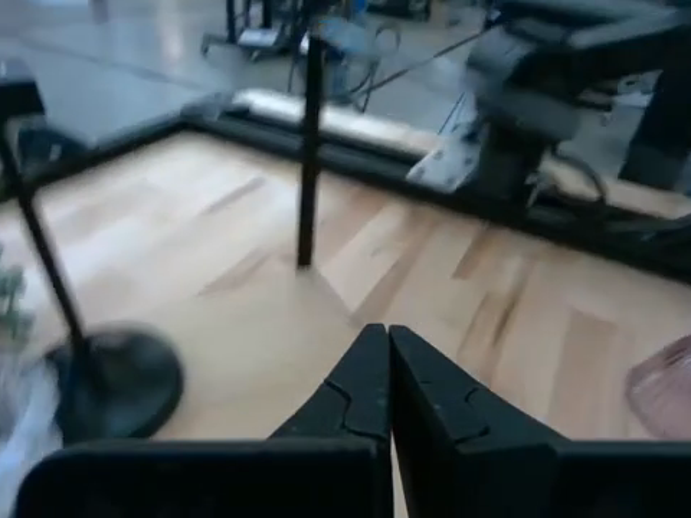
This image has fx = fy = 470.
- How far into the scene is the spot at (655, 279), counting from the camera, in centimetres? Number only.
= 38.2
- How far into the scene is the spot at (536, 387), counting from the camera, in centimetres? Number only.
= 27.9
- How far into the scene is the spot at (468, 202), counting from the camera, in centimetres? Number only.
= 43.8
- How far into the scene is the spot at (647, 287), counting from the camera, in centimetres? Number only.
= 37.1
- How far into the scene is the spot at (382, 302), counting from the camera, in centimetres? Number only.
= 33.5
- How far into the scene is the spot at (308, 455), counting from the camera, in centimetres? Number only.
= 3.5
